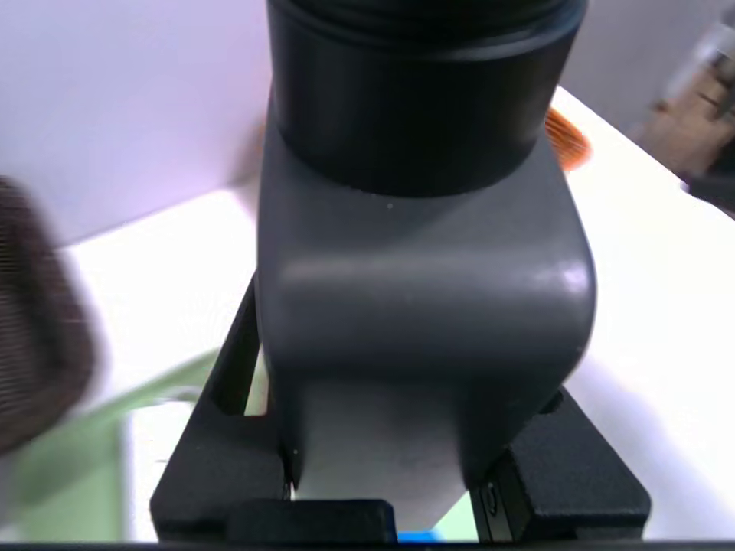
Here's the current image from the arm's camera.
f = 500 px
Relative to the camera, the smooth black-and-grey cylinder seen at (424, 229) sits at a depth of 8.0 centimeters.
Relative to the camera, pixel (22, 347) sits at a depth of 36.9 centimeters.
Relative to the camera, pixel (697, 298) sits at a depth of 54.6 centimeters.
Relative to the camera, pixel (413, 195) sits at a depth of 8.2 centimeters.
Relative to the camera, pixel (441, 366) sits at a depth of 8.0 centimeters.
